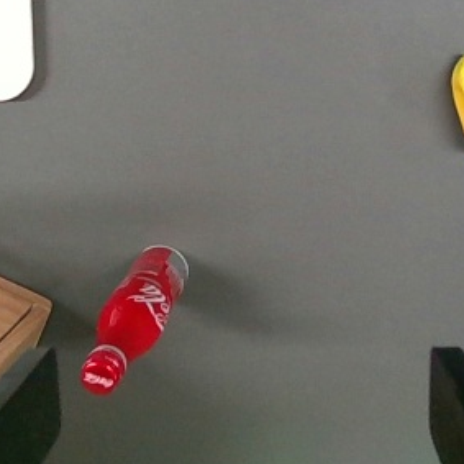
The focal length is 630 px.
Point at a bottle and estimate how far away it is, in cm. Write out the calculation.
Location: (131, 322)
Opposite edges: (107, 304), (158, 337)
Size in the image = √((158 - 107)² + (337 - 304)²) = 61 px
True size ≈ 4.8 cm
Depth = focal length · true size / size in the image = 630 · 4.8 / 61 = 49.6 cm
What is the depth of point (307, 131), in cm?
57.8
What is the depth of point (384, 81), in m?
0.564
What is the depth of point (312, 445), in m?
0.652
